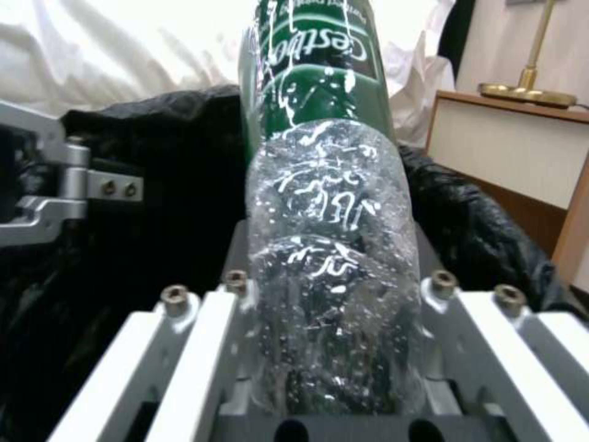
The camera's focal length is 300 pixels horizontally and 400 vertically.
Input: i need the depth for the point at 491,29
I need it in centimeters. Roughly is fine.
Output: approx. 108 cm
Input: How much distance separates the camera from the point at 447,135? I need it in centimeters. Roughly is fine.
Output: approx. 90 cm
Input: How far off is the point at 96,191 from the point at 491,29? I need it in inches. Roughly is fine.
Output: approx. 53 in
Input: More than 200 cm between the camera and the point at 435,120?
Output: no
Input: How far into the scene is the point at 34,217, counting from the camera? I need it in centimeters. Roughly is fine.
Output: approx. 12 cm
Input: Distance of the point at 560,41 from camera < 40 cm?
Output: no
